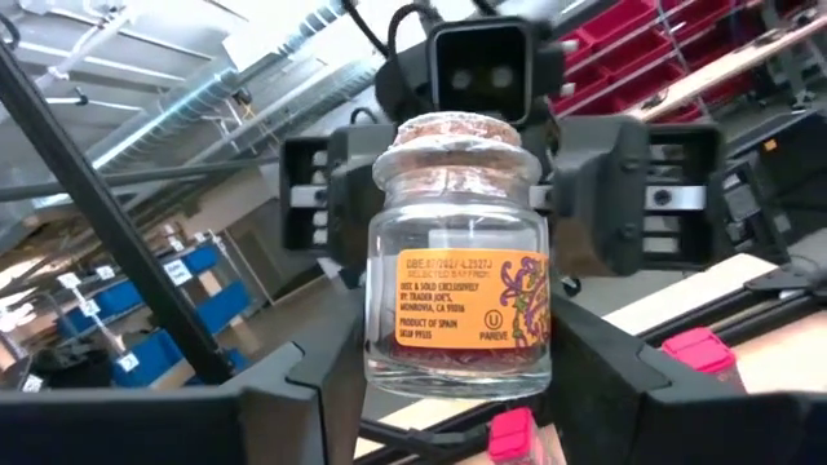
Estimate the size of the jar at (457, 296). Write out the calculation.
True size ≈ 5.9 cm
Edges: (457, 113), (457, 397)
Size in pixels = 397 − 113 = 284 px
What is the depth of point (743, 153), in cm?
190.9
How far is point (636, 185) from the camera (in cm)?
15.2
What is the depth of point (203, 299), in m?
3.745
